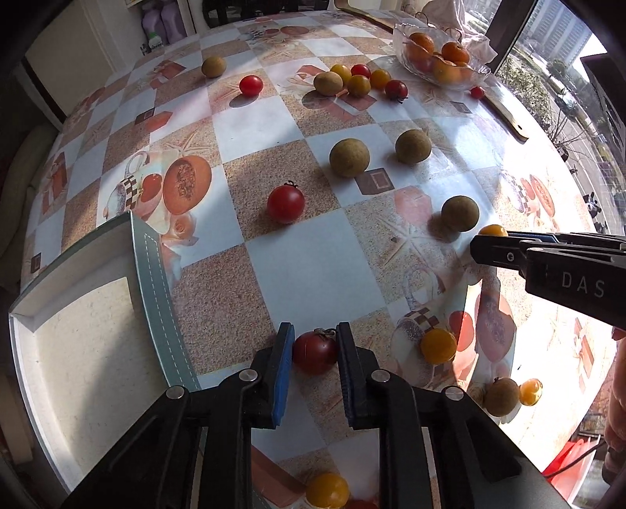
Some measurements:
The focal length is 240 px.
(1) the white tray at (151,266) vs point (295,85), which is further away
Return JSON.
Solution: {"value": "point (295,85)"}
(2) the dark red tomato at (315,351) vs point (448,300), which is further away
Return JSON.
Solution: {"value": "point (448,300)"}
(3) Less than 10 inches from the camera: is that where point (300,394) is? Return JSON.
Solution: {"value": true}
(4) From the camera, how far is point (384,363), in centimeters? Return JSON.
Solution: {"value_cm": 12.6}
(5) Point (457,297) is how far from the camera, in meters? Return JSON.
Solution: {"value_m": 0.137}
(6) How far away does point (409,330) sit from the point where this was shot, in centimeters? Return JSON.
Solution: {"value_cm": 13.1}
